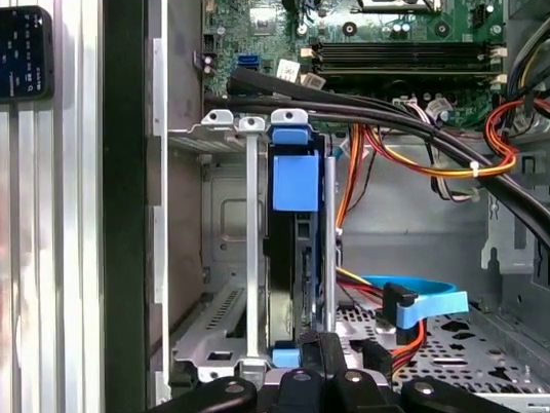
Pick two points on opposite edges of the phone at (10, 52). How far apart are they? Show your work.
True span ~ 8.0 cm
Edge pixels: (10, 7), (10, 102)
Span in pixels = 102 - 7 = 95 px
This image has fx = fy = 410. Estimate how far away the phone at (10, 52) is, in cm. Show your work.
Depth = focal length * true span / span in pixels = 410 * 8.0 / 95 = 34.5 cm
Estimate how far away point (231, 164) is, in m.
0.345
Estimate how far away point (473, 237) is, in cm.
34.3
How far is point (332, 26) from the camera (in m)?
0.328
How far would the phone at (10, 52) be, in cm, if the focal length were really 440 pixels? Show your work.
Depth = focal length * true span / span in pixels = 440 * 8.0 / 95 = 37.1 cm
